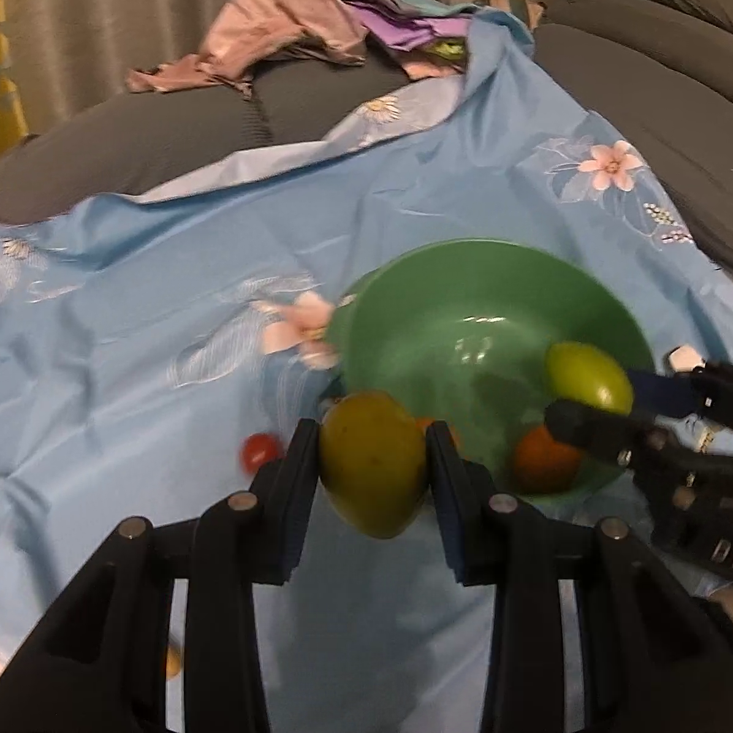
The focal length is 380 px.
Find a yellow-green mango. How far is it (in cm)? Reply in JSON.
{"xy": [374, 467], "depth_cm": 9.6}
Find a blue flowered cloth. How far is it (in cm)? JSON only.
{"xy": [132, 317], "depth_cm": 33.4}
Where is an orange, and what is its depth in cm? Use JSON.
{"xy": [545, 458], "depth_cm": 20.5}
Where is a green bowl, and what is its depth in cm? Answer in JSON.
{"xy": [407, 280], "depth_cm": 27.4}
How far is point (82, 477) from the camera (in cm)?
21.8
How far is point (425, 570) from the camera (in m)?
0.174
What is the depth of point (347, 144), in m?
0.504
